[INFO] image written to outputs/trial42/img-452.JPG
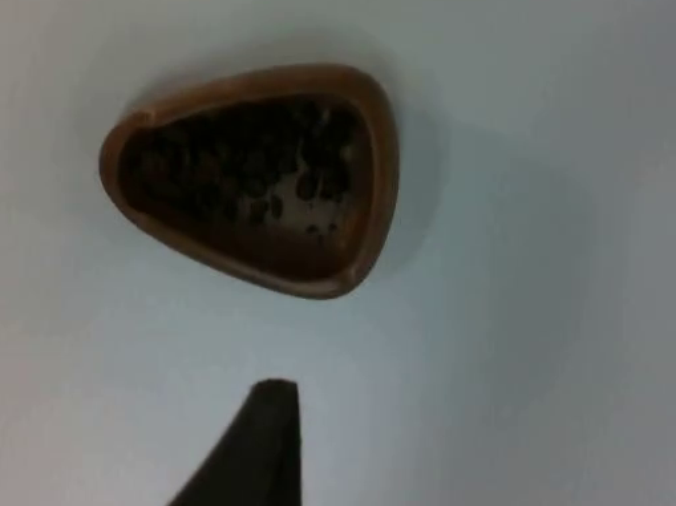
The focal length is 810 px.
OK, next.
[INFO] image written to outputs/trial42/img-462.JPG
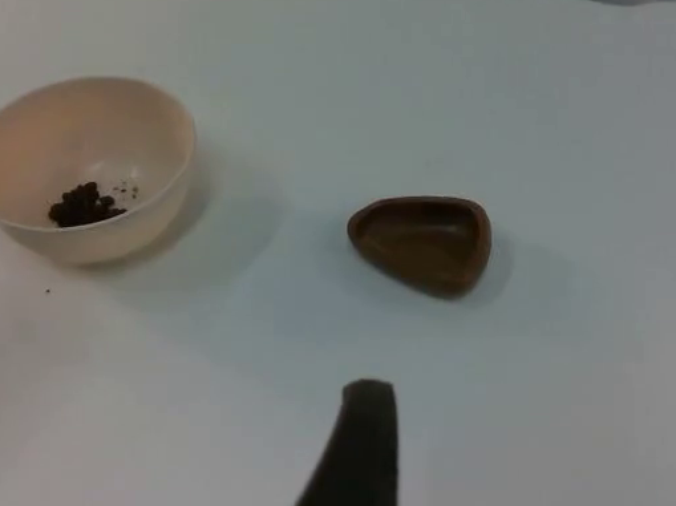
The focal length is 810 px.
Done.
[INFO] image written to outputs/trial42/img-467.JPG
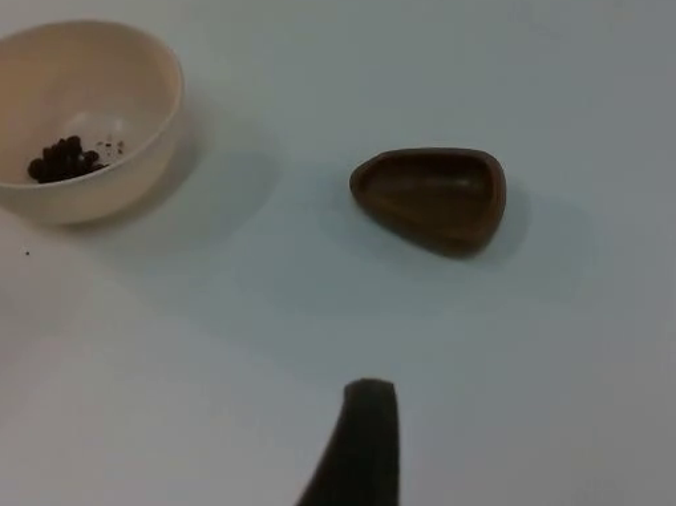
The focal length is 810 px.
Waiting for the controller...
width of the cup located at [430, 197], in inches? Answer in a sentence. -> The width of the cup located at [430, 197] is 3.5 inches.
